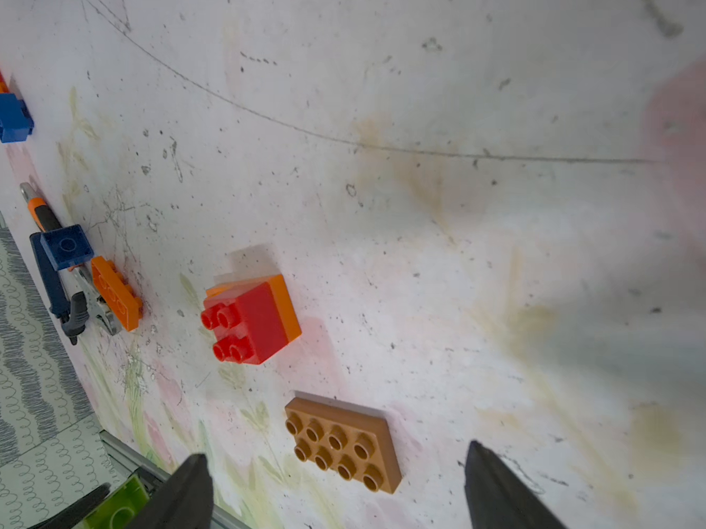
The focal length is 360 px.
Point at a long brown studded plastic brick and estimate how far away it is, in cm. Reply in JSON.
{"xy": [342, 439], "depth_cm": 17.2}
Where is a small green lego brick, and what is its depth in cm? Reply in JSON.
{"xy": [99, 527], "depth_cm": 19.3}
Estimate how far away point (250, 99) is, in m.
0.15
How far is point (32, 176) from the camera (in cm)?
40.4
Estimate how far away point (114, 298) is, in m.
0.32
